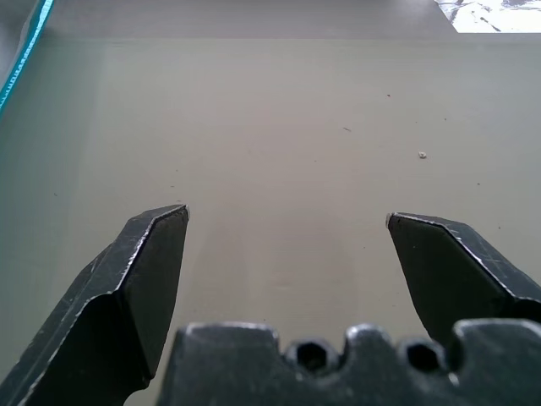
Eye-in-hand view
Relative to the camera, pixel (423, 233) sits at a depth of 8 cm.
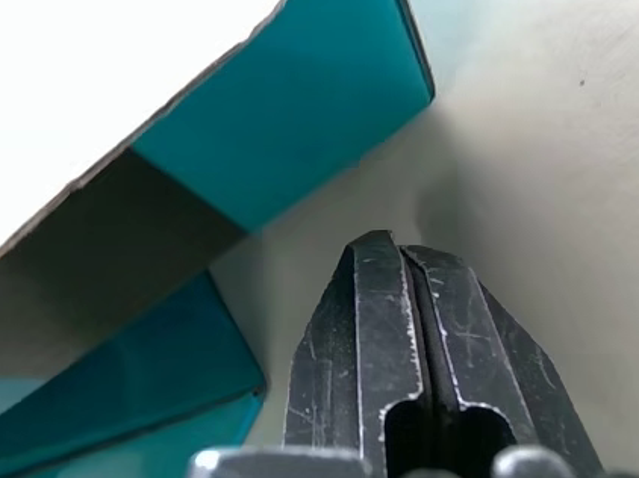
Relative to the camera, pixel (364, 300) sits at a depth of 7 cm.
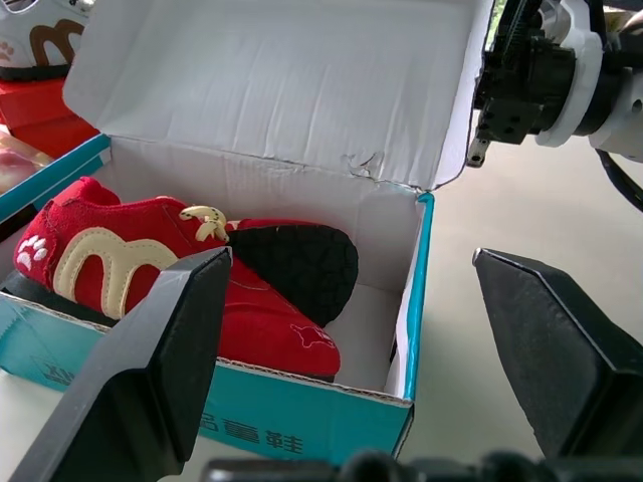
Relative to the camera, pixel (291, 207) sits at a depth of 25 cm.
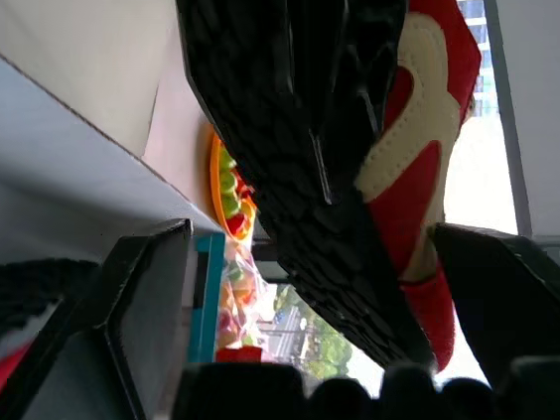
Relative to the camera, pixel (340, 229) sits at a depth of 9 cm.
